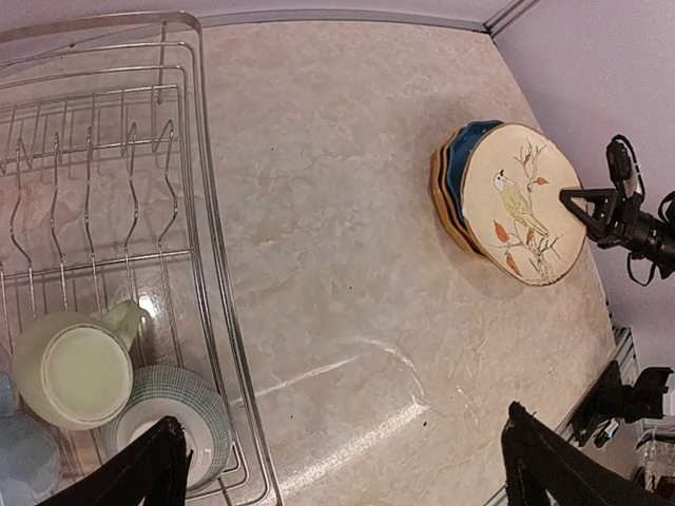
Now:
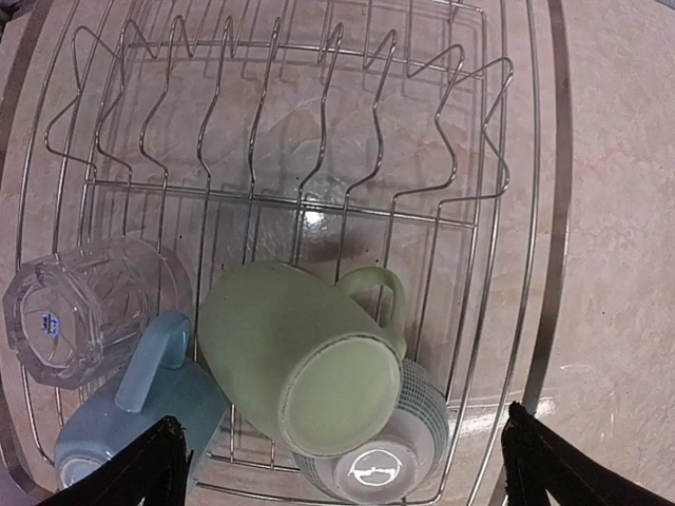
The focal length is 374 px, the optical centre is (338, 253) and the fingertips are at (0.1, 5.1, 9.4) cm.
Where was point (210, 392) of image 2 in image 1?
[35, 430]
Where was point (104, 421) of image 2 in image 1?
out of view
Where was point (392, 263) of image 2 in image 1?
[145, 298]
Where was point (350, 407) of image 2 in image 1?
[93, 381]
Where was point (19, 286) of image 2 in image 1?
out of view
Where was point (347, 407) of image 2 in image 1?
[90, 381]
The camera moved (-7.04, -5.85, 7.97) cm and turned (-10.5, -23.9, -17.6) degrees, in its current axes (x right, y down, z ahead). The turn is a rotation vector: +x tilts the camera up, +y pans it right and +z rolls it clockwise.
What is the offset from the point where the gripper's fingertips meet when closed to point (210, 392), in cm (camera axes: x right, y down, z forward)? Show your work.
Match in image 1: (35, 430)
Lens distortion: too large to triangulate
Estimated depth: about 21.9 cm
Right of the camera: about -8.2 cm
Down from the camera: about 8.9 cm
From the fingertips = (right, down, depth) - fingertips = (-8.2, 8.9, 21.9) - (0.1, 5.1, 9.4) = (-8.3, 3.8, 12.5) cm
Would the fingertips close on that exact spot? no
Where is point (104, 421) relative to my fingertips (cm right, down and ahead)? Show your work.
Match in image 1: out of view, so can't triangulate
Estimated depth: about 13.9 cm
Right of the camera: about -11.0 cm
Down from the camera: about 7.9 cm
From the fingertips = (right, down, depth) - fingertips = (-11.0, 7.9, 13.9) - (0.1, 5.1, 9.4) = (-11.1, 2.8, 4.5) cm
Would the fingertips close on that exact spot? no
